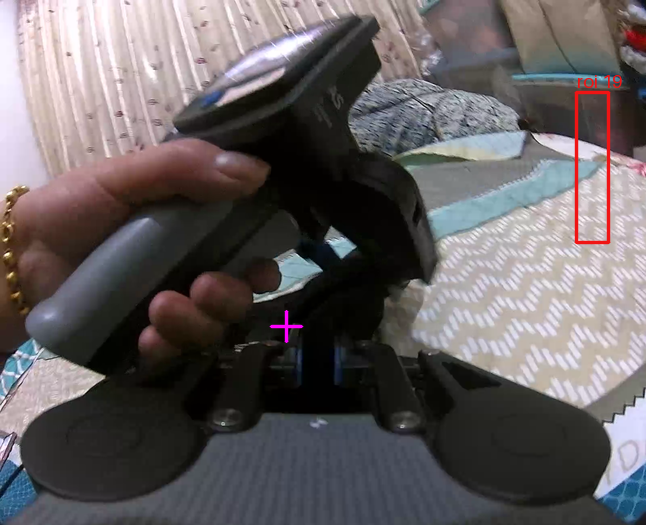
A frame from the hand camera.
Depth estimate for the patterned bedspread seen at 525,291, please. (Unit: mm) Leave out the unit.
202
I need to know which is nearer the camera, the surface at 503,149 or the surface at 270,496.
surface at 270,496
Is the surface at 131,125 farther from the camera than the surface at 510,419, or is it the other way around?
surface at 131,125
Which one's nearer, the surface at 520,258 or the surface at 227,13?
surface at 520,258
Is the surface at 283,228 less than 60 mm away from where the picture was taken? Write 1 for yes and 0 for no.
0
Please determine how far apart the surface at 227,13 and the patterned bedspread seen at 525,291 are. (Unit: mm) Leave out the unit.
1426
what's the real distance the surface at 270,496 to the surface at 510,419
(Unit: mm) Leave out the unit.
51
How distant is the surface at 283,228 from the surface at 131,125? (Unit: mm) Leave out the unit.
1393
